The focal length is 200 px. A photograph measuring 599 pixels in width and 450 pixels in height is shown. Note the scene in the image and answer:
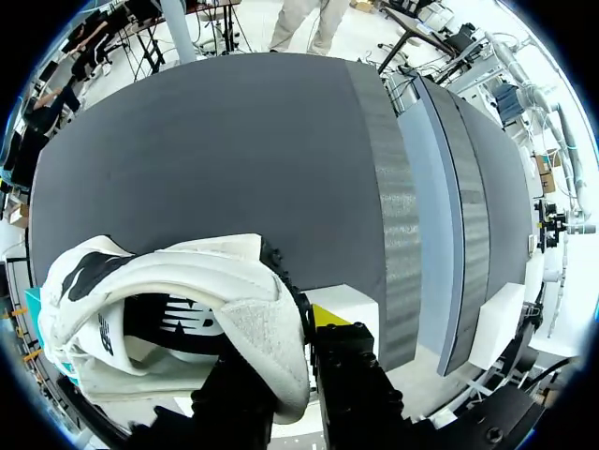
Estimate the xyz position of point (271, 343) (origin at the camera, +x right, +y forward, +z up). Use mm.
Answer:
(-10, 66, -43)

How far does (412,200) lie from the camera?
1.518 ft

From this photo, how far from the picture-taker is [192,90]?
0.378 meters

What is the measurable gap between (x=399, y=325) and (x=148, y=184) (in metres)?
0.728

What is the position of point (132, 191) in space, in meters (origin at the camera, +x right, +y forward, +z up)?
(-0.399, 0.347, 0.092)

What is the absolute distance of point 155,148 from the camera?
1.181 ft

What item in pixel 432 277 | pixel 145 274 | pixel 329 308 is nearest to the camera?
pixel 145 274

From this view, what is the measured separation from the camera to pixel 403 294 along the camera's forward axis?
0.446m

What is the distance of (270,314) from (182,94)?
1.918 feet

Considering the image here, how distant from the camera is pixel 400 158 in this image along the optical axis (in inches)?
18.23

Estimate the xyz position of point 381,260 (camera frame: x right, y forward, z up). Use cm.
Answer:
(19.6, 43.3, -7.1)

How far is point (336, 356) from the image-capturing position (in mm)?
70

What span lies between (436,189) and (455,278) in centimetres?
34.4

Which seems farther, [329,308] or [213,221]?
[213,221]

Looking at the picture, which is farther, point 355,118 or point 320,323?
point 355,118

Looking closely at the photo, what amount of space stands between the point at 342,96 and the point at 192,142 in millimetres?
404

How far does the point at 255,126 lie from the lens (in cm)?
40.2

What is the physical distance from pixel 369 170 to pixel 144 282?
475 mm

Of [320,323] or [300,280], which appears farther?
[300,280]

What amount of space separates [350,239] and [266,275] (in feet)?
1.182

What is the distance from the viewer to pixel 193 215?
0.373m

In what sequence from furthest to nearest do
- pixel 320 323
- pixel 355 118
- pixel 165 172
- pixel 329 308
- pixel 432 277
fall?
pixel 432 277 → pixel 355 118 → pixel 165 172 → pixel 329 308 → pixel 320 323

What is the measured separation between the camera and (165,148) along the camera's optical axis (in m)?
0.365
